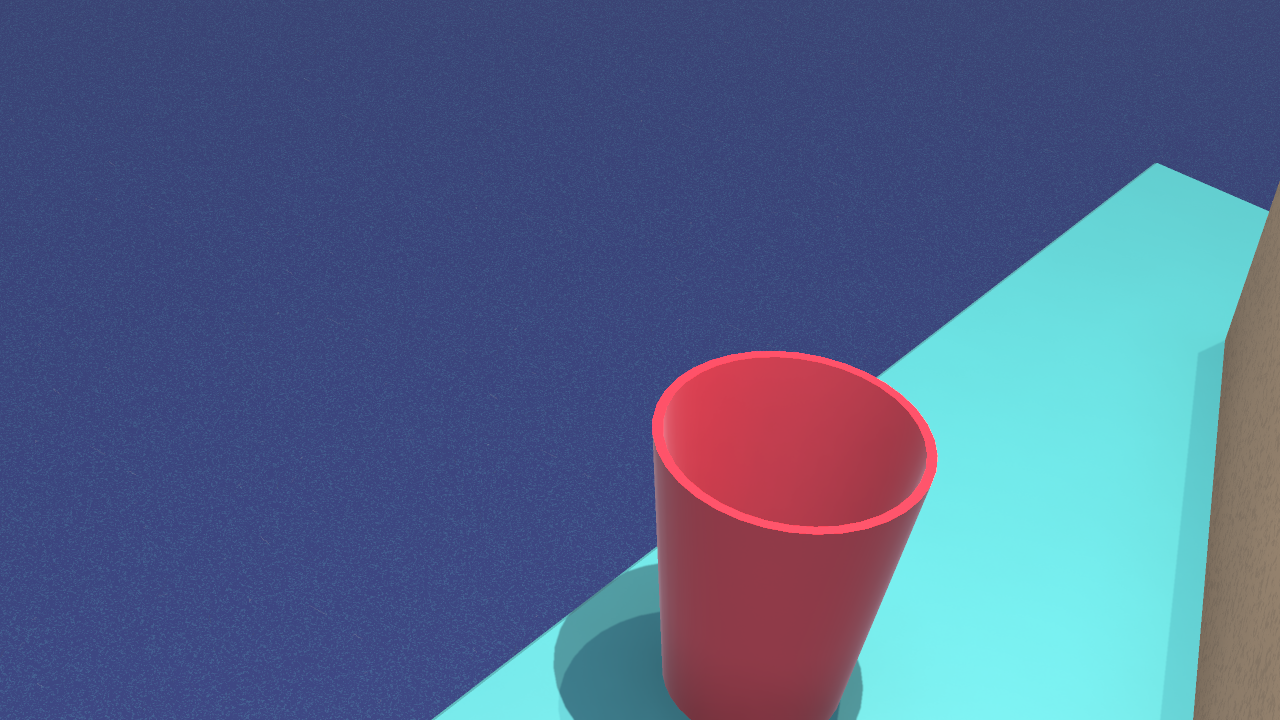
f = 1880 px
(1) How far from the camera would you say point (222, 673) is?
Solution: It's roughly 5.9 feet from the lens.
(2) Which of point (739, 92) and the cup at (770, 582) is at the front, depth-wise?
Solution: The cup at (770, 582) is nearer the lens.
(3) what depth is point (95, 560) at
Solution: 6.3 feet from the camera.
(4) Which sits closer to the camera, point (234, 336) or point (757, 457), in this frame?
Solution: Point (757, 457) sits closer.
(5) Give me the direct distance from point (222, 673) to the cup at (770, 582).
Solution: Roughly 4.5 feet in a straight line.
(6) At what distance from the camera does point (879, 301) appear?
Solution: Close to 7.9 feet.
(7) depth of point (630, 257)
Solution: Point (630, 257) sits about 8.0 feet away.
